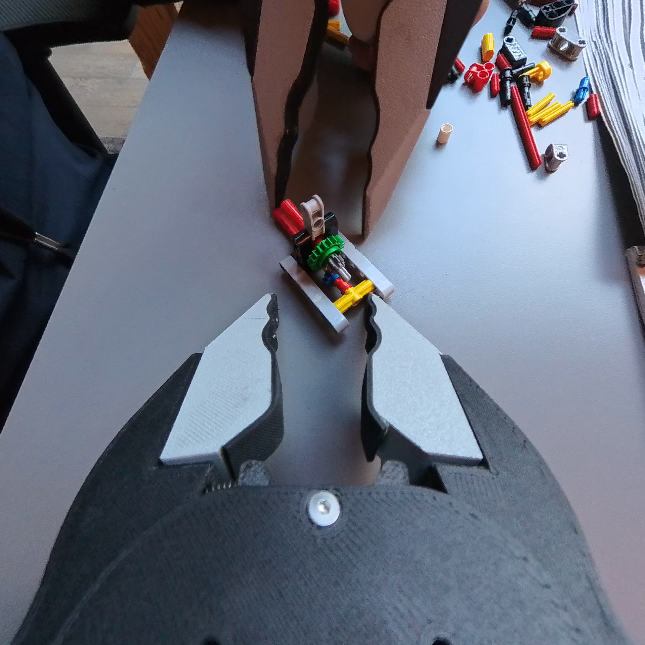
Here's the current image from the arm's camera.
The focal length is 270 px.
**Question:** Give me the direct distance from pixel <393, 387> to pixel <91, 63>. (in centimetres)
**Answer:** 211.8

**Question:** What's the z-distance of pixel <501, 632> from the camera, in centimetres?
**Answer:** 3.7

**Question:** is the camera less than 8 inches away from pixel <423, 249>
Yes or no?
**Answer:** yes

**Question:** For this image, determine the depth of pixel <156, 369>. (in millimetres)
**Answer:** 156

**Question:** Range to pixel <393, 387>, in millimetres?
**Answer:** 81

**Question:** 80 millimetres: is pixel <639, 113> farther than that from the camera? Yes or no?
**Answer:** yes

